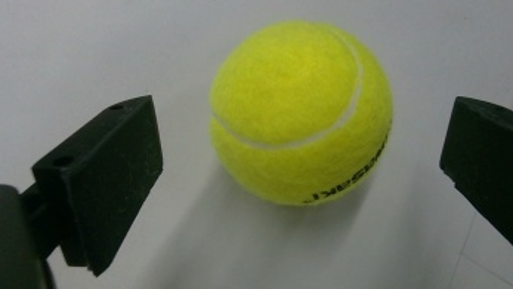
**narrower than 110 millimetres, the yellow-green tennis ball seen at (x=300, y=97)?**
Yes

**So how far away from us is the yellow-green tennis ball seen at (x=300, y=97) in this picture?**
0.089 metres

